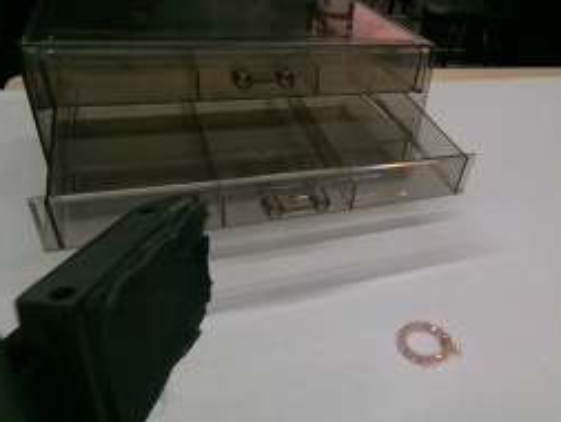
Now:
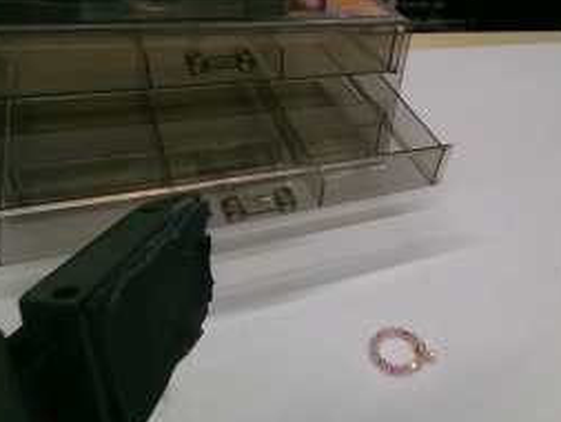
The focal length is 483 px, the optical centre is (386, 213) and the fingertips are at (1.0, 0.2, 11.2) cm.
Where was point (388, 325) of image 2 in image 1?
[415, 319]
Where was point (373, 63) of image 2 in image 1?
[399, 83]
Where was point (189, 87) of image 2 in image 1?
[233, 101]
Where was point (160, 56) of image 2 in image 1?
[210, 71]
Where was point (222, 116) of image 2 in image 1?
[262, 127]
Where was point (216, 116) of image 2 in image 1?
[255, 129]
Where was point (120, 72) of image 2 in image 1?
[174, 85]
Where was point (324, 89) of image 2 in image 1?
[351, 114]
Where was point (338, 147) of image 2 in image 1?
[365, 160]
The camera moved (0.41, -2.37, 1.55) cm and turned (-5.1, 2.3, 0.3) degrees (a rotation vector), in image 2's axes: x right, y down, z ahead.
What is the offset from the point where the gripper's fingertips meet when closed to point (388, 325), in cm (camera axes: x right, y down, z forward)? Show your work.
Same point in image 1: (415, 319)
Lens distortion: small
Corrected for the turn = (415, 319) rotated by (5.1, -2.3, -0.3) degrees = (396, 274)
Disparity in y = 274 - 325 = -51 px
Pixels from centre = 274 - 213 = 61 px
Depth = (focal length · move down - pixels from centre · move ahead) / disparity = (483 · (-2.37) - 61 · 1.55) / (-51) = (-1144.71 - 94.55) / (-51) = -1239.26 / (-51) = 24.3 cm
Right of the camera = (x - centre x) · depth / focal length = (388 - 386) · 24.3 / 483 = 0.1 cm
Down from the camera = (y - centre y) · depth / focal length = (325 - 213) · 24.3 / 483 = 5.6 cm
From the fingertips = (right, down, depth) - fingertips = (0.1, 5.6, 24.3) - (1.0, 0.2, 11.2) = (-0.9, 5.4, 13.1) cm
Between the fingers? no
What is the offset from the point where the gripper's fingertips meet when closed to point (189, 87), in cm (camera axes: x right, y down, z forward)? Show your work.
Same point in image 1: (233, 101)
Lens distortion: small
Corrected for the turn = (233, 101) rotated by (5.1, -2.3, -0.3) degrees = (206, 54)
Disparity in y = 54 - 87 = -33 px
Pixels from centre = 54 - 213 = -159 px
Depth = (focal length · move down - pixels from centre · move ahead) / disparity = (483 · (-2.37) - (-159) · 1.55) / (-33) = (-1144.71 - (-246.45)) / (-33) = -898.26 / (-33) = 27.2 cm
Right of the camera = (x - centre x) · depth / focal length = (189 - 386) · 27.2 / 483 = -11.1 cm
Down from the camera = (y - centre y) · depth / focal length = (87 - 213) · 27.2 / 483 = -7.1 cm
From the fingertips = (right, down, depth) - fingertips = (-11.1, -7.1, 27.2) - (1.0, 0.2, 11.2) = (-12.1, -7.3, 16.0) cm
Between the fingers? no
